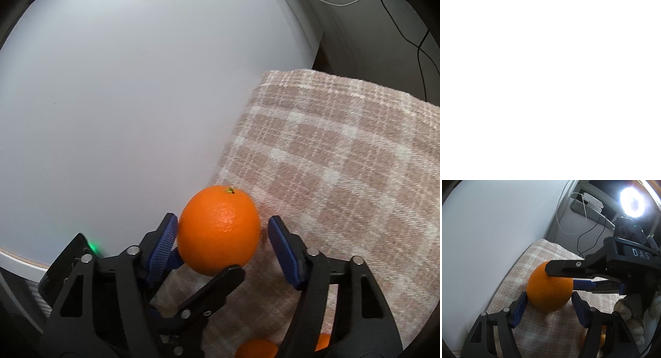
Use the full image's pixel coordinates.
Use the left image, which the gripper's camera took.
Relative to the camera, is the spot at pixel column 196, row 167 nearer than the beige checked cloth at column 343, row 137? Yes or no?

no

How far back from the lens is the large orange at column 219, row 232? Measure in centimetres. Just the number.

10.0

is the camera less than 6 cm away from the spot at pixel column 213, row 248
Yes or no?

no

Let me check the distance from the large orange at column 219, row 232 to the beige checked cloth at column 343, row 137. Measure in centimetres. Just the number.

9.9

